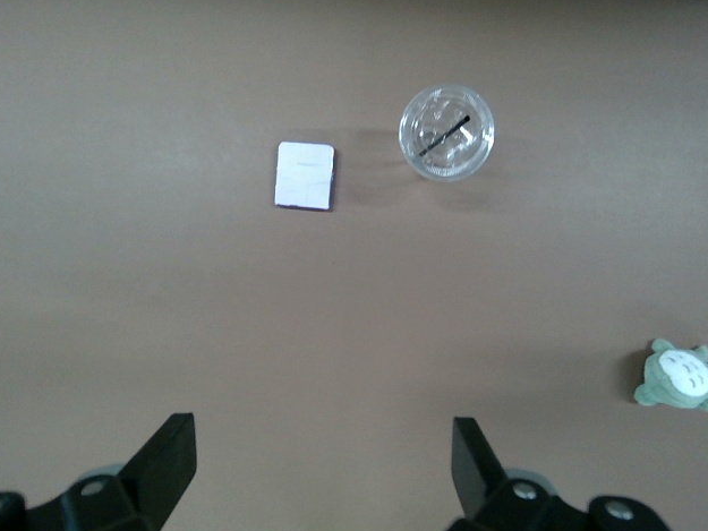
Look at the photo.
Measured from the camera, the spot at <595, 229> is 59.4 cm away.
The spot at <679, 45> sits 56.8 cm from the camera.
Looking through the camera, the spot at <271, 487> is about 64.8 cm away.
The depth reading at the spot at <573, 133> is 58.3 cm.
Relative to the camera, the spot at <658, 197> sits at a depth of 58.6 cm.
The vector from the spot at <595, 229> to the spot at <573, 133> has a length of 13.4 cm.
